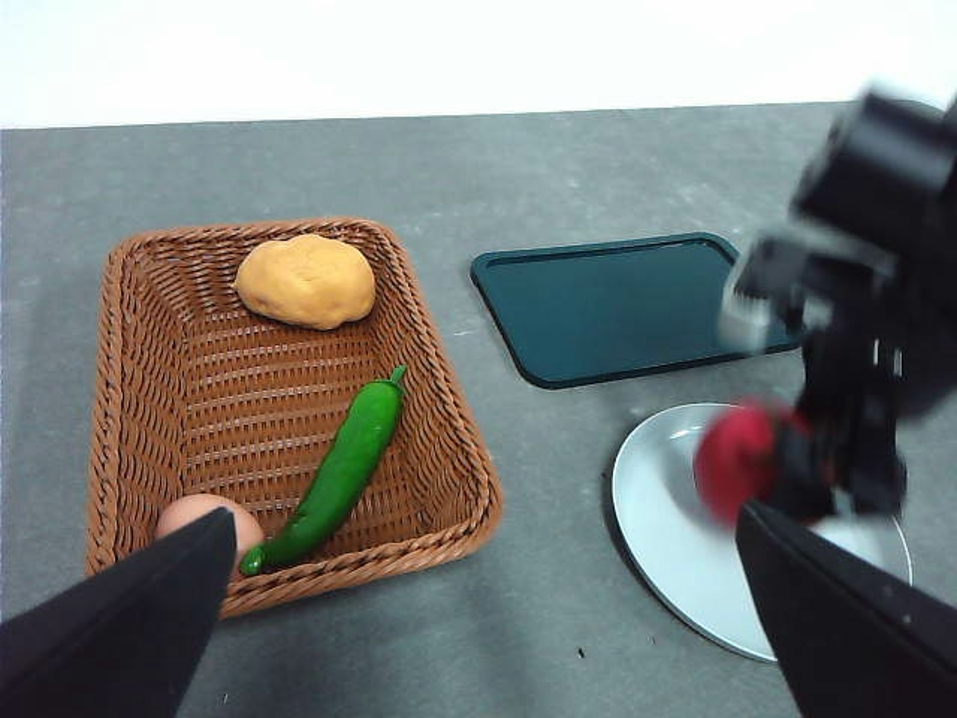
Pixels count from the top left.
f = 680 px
Which direction, left or right, would you tug the plate at (682, 552) to get it nearer the middle of the image? Return JSON. Answer: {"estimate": "left"}
Seen from the camera, is the motion right or left when the hand shifts sideways from where the egg at (184, 509) is to where the green chili pepper at (361, 442) is? Return JSON. Answer: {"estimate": "right"}
To make space for a caption beside the green chili pepper at (361, 442), away from the egg at (184, 509), should the image be padded on the left or right edge? Return JSON. Answer: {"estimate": "right"}
